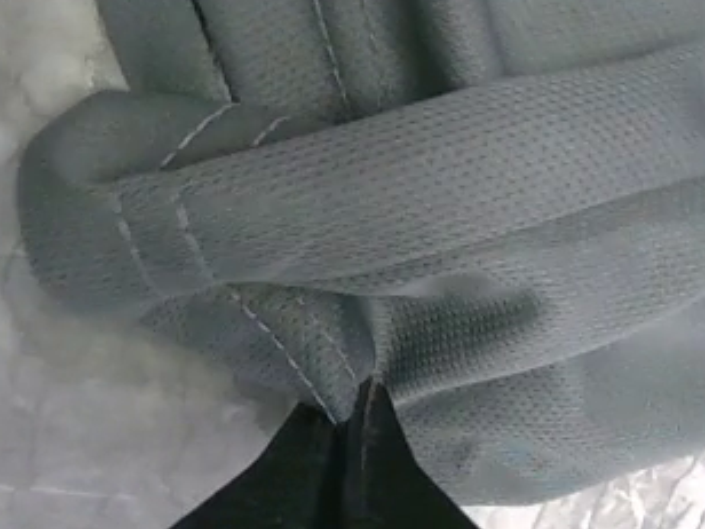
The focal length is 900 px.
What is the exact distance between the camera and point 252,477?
0.101 meters

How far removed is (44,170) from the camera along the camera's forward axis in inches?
4.61

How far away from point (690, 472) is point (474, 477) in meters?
0.055

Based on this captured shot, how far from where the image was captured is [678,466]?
182mm

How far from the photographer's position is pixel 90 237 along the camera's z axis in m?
0.119

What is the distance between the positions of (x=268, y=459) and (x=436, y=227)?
38mm

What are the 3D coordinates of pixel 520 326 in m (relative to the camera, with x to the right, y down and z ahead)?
(0.026, 0.009, 0.136)

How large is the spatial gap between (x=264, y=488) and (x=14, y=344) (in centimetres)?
5.3

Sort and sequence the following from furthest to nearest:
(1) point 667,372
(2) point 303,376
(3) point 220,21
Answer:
(1) point 667,372
(2) point 303,376
(3) point 220,21

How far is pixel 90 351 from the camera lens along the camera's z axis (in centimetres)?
13.5

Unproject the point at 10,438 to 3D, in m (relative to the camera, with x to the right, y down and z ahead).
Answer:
(-0.052, 0.027, 0.138)

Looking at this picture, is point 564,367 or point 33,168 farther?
point 564,367

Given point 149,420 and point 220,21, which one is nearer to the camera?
point 220,21

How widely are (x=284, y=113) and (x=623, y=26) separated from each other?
0.170 feet

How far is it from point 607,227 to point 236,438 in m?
0.069

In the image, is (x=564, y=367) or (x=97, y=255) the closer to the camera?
(x=97, y=255)

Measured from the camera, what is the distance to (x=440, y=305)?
0.445ft

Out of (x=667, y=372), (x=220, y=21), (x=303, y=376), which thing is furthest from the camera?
(x=667, y=372)

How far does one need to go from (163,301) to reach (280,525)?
0.050 m

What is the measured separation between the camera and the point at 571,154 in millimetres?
124

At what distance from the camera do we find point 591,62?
0.133 meters

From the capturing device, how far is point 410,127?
120 mm

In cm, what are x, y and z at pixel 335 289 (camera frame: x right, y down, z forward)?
(-0.2, 0.4, 13.0)
